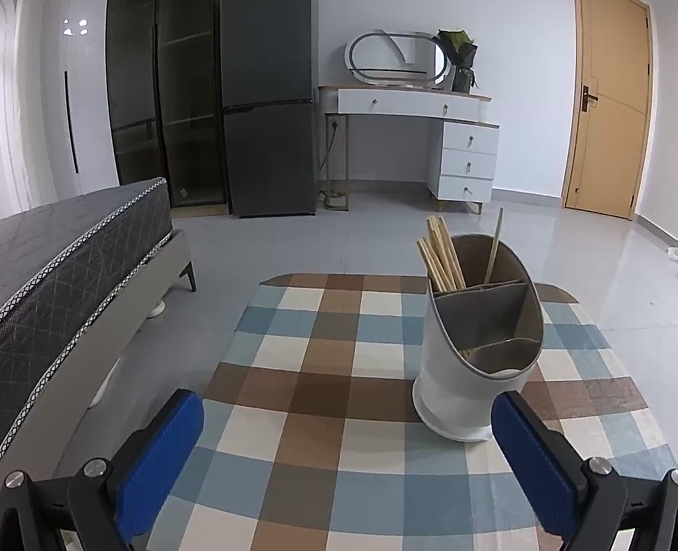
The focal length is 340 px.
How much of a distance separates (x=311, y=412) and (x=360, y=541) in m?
0.154

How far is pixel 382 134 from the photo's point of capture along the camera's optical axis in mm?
2173

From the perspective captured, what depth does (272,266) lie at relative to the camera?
1.398 meters

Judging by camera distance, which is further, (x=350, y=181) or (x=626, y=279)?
(x=350, y=181)

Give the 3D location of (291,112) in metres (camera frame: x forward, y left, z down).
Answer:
(1.614, 0.248, -0.847)

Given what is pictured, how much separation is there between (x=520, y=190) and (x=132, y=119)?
108.98 inches

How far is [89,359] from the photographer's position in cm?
61.4

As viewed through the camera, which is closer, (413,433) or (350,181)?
(413,433)

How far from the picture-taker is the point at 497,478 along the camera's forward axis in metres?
0.261

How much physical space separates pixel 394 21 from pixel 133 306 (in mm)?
2189

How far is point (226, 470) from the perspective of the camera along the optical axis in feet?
0.917

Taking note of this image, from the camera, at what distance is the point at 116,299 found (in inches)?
29.04

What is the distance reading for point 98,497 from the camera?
0.158 feet

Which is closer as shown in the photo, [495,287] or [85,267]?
[495,287]

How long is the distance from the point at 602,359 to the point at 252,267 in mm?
1273

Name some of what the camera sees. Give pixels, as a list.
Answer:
- glass-front cabinet (165, 68)

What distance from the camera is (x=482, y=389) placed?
0.837ft

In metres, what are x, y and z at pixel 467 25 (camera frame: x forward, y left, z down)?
(1.715, -0.842, -1.712)
